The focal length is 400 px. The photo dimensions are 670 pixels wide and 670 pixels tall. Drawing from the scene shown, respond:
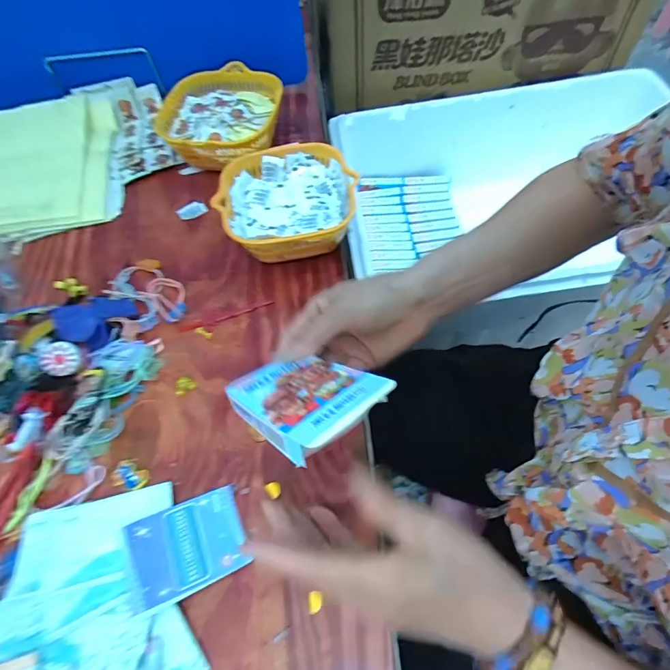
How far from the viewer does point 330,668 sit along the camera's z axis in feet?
0.898

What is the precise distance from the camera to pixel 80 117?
53.7 centimetres

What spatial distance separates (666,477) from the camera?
0.643ft

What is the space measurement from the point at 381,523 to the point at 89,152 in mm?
579

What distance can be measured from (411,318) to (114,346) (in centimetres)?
29.5

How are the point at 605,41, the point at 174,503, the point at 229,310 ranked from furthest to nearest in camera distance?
the point at 605,41 → the point at 229,310 → the point at 174,503

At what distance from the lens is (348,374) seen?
10.15 inches

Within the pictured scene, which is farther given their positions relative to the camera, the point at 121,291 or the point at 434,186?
the point at 434,186

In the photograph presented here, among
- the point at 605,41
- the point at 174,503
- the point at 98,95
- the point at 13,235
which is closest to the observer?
the point at 174,503

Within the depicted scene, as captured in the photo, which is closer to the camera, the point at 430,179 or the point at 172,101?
the point at 172,101

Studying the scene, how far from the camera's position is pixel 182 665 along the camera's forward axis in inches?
10.93

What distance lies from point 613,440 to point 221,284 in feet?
1.215

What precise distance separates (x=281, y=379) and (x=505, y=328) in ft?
1.285

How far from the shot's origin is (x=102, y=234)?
0.487 metres

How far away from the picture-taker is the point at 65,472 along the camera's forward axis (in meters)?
0.346

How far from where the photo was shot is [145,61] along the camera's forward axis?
0.558m

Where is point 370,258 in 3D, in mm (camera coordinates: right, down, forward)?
(63, -138, 717)

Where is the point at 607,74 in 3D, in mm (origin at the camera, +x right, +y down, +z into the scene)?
(465, -444, 679)

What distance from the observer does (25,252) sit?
487mm

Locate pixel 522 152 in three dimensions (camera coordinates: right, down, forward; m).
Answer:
(0.362, -0.351, 0.766)

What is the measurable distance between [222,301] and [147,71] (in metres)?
0.406

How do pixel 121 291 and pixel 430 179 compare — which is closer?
pixel 121 291

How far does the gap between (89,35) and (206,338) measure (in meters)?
0.439
